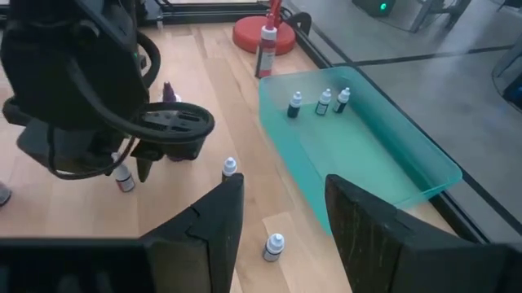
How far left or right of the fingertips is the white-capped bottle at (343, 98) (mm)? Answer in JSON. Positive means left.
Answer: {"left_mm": -134}
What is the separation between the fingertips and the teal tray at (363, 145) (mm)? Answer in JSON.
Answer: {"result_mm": 364}
